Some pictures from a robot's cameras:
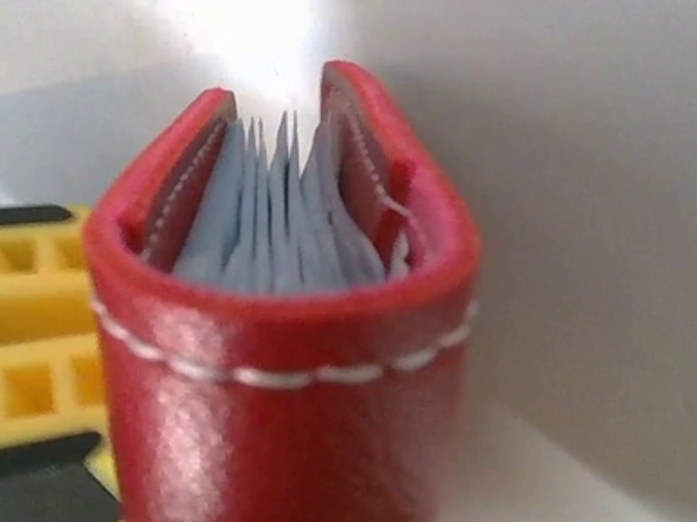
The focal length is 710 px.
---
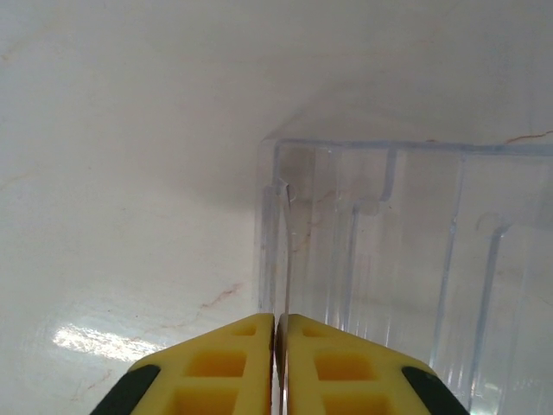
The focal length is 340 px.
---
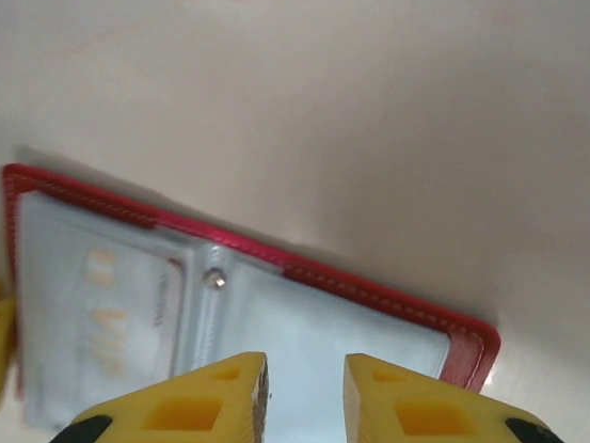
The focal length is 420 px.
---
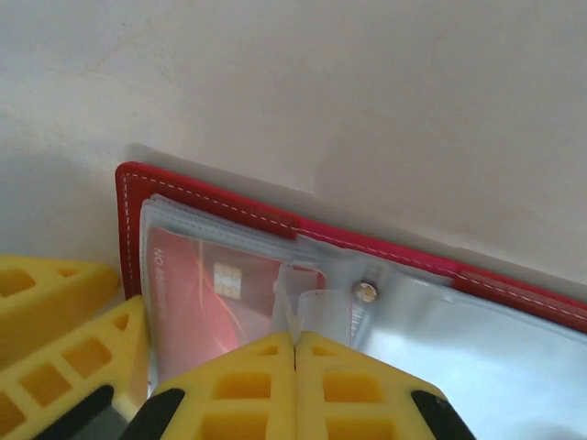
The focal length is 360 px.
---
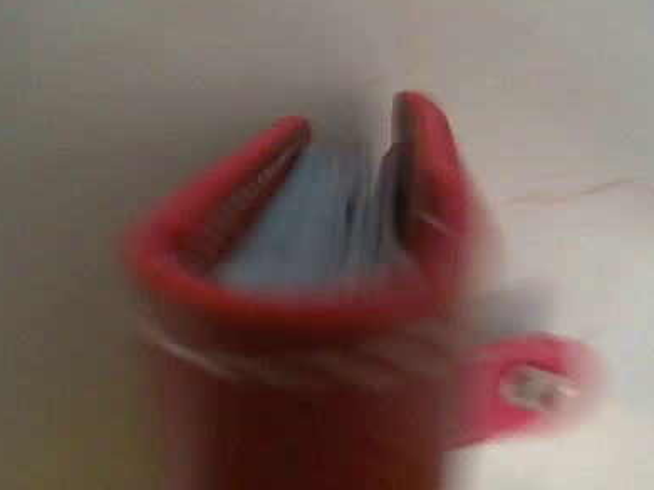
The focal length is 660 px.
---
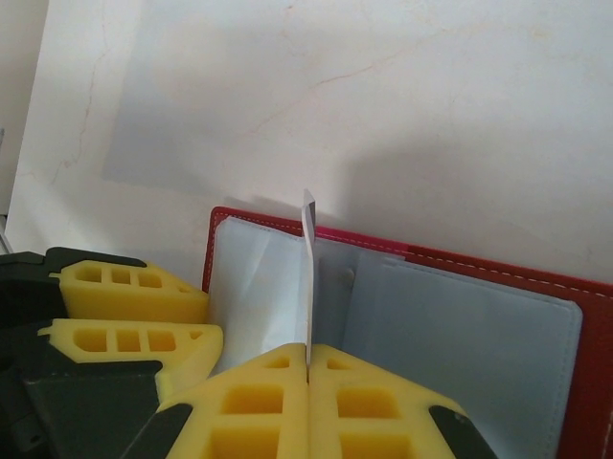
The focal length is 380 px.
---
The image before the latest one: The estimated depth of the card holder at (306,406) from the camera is seven centimetres.
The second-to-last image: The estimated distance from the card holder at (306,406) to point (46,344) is four centimetres.
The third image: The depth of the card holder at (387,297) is eleven centimetres.
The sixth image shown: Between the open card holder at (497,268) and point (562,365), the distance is three centimetres.
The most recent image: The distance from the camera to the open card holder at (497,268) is ten centimetres.
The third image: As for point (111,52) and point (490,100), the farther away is point (111,52).
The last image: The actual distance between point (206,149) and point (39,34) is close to forty-two centimetres.
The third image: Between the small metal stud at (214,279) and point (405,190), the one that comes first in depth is point (405,190).
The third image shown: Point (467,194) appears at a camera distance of ten centimetres.
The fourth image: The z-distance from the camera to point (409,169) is nine centimetres.
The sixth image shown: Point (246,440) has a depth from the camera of six centimetres.
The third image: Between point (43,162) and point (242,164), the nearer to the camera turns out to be point (242,164).
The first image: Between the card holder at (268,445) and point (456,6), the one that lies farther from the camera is point (456,6).
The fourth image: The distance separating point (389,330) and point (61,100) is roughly twelve centimetres.
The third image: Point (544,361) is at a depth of eleven centimetres.
